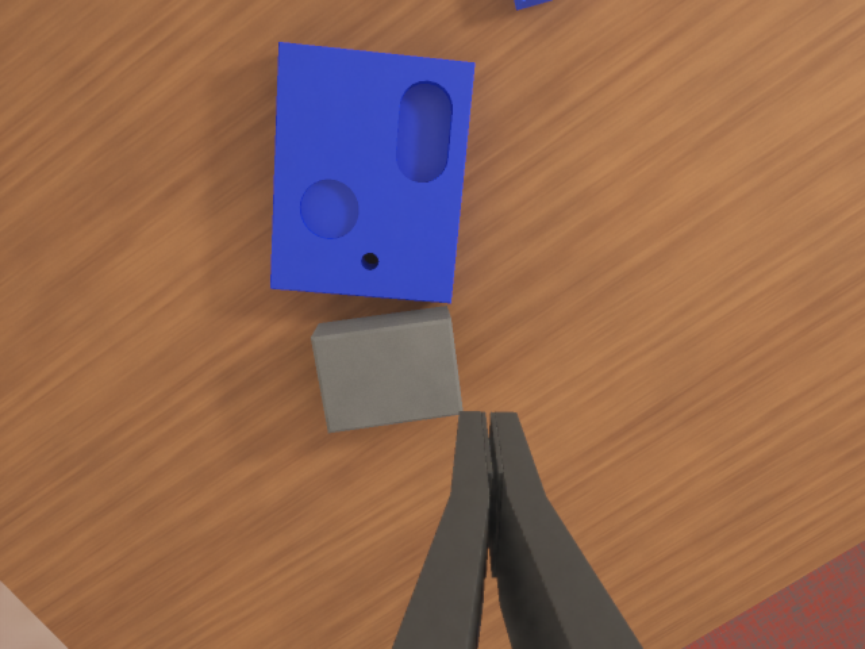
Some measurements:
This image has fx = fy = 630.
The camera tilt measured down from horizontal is 76 deg.
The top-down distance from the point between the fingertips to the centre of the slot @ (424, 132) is 0.076 m.
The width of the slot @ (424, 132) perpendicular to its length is 0.022 m.
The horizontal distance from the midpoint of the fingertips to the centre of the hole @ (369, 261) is 0.038 m.
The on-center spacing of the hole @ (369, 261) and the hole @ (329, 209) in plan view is 0.027 m.
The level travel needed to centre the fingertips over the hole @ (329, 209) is 0.065 m.
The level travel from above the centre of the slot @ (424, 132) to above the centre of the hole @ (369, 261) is 0.057 m.
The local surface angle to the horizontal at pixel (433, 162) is 0 deg.
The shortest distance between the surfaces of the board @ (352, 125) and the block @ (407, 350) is 0.005 m.
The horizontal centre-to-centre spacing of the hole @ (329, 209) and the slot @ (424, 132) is 0.050 m.
